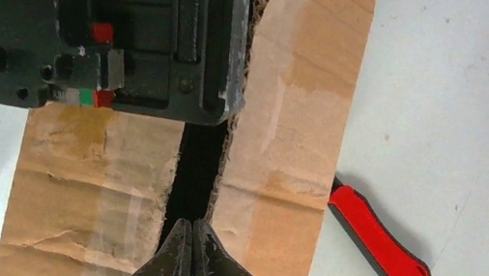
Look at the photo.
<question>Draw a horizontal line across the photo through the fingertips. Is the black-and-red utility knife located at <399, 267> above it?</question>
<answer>no</answer>
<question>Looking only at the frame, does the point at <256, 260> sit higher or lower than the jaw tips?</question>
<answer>lower</answer>
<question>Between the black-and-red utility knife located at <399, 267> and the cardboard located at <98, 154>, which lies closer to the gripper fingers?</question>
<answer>cardboard</answer>
